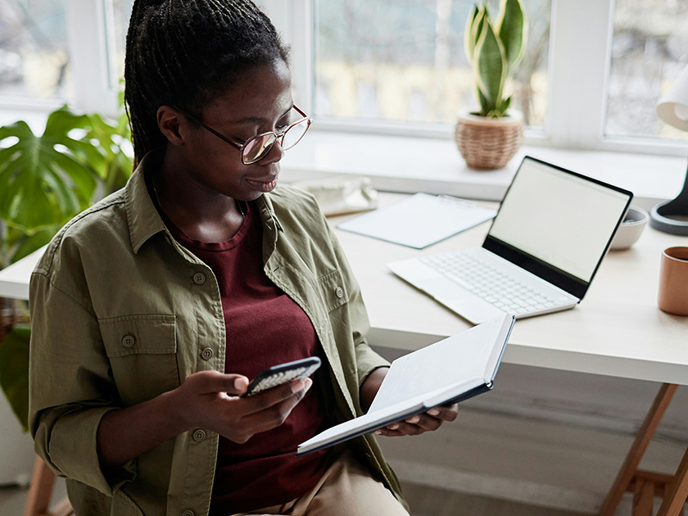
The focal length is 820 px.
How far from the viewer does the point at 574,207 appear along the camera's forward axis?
1.44 metres

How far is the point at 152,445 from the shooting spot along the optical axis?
100 cm

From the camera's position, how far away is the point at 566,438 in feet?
6.70

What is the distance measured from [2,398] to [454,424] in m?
1.11

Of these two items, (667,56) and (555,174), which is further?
(667,56)

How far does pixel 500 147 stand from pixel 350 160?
1.24ft

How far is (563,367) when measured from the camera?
1.23m

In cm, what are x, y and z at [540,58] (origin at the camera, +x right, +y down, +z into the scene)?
(50, -51, 213)

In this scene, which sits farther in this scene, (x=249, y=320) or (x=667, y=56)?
(x=667, y=56)

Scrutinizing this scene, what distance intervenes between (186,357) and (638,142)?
4.99 ft

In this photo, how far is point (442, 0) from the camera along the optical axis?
214cm

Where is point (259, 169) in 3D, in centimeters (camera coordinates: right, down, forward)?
(-11, -11, 106)

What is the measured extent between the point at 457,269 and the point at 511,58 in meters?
0.68

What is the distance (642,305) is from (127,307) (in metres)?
0.84

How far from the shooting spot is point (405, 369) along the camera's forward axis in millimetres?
1124

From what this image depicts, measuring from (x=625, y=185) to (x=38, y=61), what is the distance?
177 centimetres

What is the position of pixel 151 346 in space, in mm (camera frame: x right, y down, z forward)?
(-242, 112, 1027)

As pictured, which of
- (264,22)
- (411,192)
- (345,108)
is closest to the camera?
(264,22)

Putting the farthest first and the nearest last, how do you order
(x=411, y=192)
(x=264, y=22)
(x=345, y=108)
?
(x=345, y=108) > (x=411, y=192) > (x=264, y=22)

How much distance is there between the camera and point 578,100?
2.13 meters

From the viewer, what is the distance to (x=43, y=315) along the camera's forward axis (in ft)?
3.28

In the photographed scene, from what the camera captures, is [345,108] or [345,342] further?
[345,108]

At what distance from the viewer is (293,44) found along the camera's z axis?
2.26 metres
